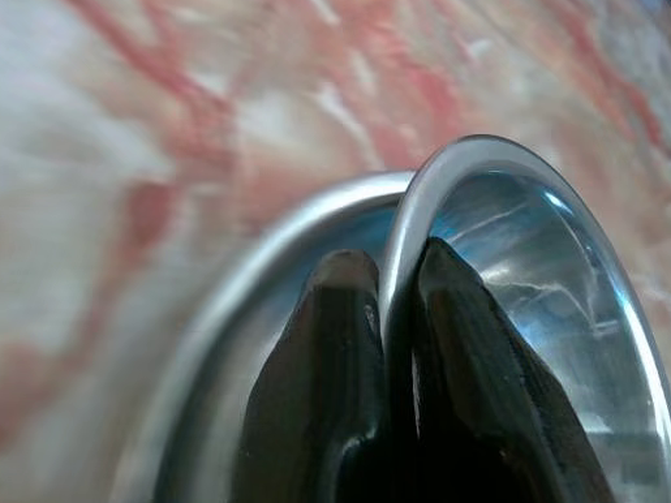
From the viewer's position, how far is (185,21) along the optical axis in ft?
0.567

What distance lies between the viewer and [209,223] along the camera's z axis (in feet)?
0.495

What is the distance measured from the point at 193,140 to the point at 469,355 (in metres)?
0.120

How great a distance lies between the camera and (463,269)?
8.3cm

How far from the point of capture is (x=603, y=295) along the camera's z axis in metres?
0.160

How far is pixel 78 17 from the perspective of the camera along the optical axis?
0.151 m

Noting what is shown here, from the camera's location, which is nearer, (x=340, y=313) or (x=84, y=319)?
(x=340, y=313)

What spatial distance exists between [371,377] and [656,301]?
0.299 meters

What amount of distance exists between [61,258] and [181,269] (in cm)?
2.9

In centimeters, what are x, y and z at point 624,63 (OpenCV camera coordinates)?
(24.5, -16.0, 43.0)

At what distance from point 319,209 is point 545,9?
29.5 cm

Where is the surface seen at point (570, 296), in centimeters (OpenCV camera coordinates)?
(7.2, 1.4, 16.0)

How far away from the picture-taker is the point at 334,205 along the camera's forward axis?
0.180m

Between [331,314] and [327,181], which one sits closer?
[331,314]

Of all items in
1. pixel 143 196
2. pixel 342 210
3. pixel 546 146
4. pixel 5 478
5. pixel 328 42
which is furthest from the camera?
pixel 546 146

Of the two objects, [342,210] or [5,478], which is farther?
[342,210]

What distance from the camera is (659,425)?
0.153 meters

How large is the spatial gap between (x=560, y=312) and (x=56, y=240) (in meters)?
0.142

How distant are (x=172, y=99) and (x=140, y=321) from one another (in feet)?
0.229

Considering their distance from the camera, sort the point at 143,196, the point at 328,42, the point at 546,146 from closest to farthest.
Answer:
the point at 143,196, the point at 328,42, the point at 546,146

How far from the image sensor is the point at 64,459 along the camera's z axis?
112mm

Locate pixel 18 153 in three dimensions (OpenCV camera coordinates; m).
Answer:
(-0.077, -0.024, 0.128)

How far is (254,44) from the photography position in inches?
7.36
